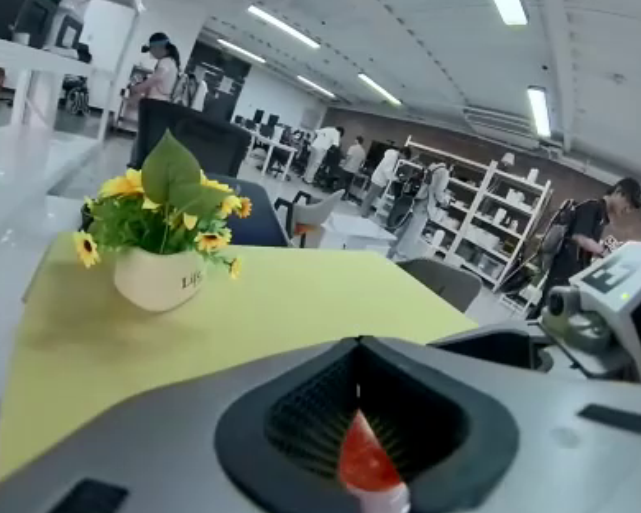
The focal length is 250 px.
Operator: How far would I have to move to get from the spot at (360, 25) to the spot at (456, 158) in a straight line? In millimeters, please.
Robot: About 2746 millimeters.
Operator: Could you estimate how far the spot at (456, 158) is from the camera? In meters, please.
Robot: About 3.804 meters.
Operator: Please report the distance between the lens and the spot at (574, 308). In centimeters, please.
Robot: About 12.6 centimeters.
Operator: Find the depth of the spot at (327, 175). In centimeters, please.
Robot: About 460.8 centimeters.
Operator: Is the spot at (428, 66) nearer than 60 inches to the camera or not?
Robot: Nope.
